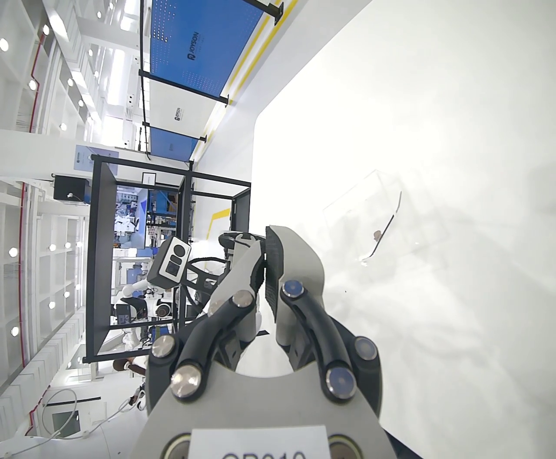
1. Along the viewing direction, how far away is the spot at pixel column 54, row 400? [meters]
The range from the camera to the spot at pixel column 54, row 400 is 3.317 m.
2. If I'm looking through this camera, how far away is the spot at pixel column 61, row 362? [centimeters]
The depth of the spot at pixel column 61, row 362 is 386.8 cm.
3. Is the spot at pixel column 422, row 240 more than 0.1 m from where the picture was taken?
Yes
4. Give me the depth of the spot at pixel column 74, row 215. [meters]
In camera coordinates, the spot at pixel column 74, row 215 has a depth of 4.207 m.
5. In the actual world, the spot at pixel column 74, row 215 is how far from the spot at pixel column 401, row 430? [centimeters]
The distance separating the spot at pixel column 74, row 215 and the spot at pixel column 401, row 430 is roughly 593.2 cm.
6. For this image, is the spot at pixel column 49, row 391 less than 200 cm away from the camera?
No
